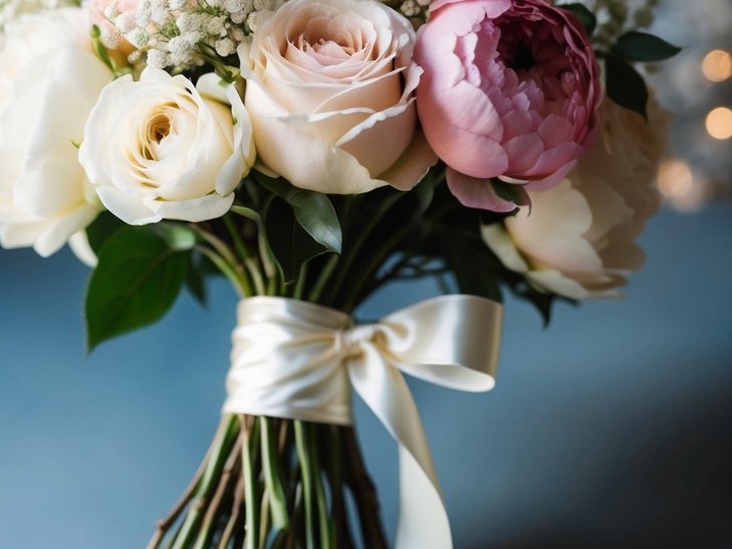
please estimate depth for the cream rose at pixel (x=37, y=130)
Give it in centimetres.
approximately 72.0 centimetres
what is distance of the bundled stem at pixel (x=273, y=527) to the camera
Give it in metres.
approximately 0.791 metres
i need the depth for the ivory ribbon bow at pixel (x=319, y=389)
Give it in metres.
approximately 0.764 metres
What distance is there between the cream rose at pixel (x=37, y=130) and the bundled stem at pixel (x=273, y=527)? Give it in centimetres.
approximately 21.2 centimetres
